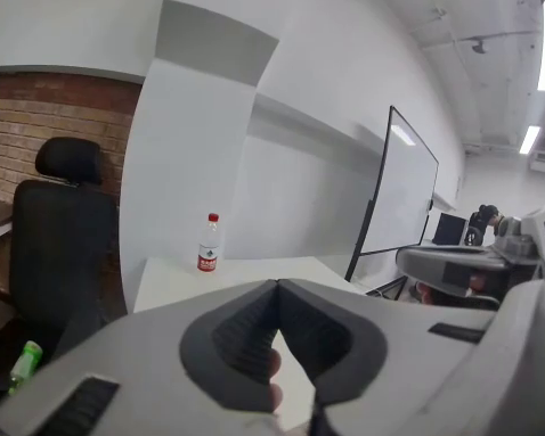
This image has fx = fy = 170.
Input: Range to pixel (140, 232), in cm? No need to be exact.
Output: ~52 centimeters
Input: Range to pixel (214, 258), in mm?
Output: ~552 millimeters
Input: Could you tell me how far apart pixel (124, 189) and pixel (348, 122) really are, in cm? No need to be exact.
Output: ~110 centimeters
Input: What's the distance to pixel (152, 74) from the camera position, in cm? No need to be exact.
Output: ~38 centimeters
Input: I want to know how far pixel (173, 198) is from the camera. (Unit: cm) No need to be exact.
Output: ~54 centimeters
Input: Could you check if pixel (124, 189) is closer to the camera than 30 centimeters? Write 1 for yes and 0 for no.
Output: 0
